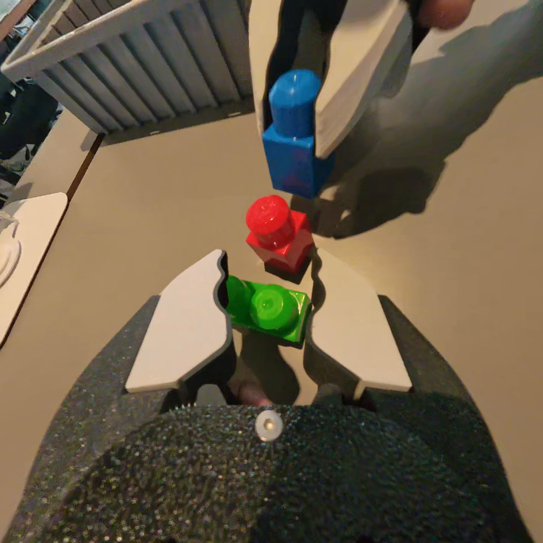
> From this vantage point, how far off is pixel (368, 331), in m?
0.075 m
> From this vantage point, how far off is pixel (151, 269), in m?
0.223 m
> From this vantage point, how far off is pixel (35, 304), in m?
0.259 m
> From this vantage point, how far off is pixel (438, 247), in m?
0.149 m
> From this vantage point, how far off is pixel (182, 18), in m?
0.208 m
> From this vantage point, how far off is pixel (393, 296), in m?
0.148 m
